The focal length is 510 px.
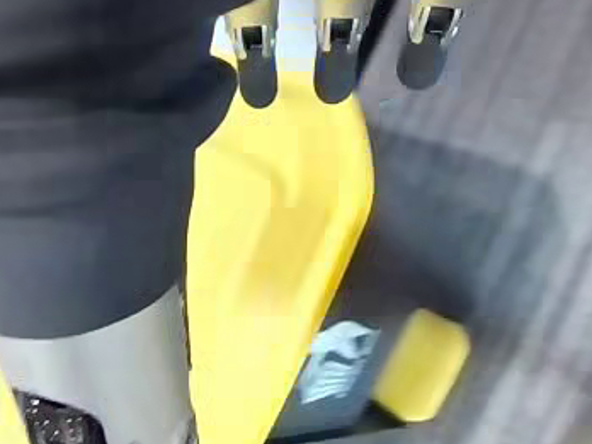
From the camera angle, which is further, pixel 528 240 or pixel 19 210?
pixel 528 240

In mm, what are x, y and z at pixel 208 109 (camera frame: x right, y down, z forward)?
(-11, -14, 61)

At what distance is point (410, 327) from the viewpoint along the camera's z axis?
0.557 meters

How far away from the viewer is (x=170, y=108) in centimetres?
5.6

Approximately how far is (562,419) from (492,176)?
256 millimetres

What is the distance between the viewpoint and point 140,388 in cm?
6.9

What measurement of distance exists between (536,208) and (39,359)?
58.6cm

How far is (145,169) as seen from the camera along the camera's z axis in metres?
0.056

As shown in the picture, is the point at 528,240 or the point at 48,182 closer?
the point at 48,182

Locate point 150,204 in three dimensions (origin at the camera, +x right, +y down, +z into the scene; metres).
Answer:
(-0.017, -0.002, 0.060)

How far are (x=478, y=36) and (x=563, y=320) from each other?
358 millimetres

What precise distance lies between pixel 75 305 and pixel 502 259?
1.866ft

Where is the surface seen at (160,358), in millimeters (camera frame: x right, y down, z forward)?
(-19, 19, 70)

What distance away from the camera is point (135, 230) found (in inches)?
2.35

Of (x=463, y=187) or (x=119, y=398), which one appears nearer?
(x=119, y=398)

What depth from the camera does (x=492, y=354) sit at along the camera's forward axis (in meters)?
0.550

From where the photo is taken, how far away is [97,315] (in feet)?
0.203

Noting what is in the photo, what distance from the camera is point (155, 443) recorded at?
2.89 inches

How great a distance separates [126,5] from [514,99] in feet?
2.110

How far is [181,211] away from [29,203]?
0.019 metres

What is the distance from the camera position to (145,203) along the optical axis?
0.059 m
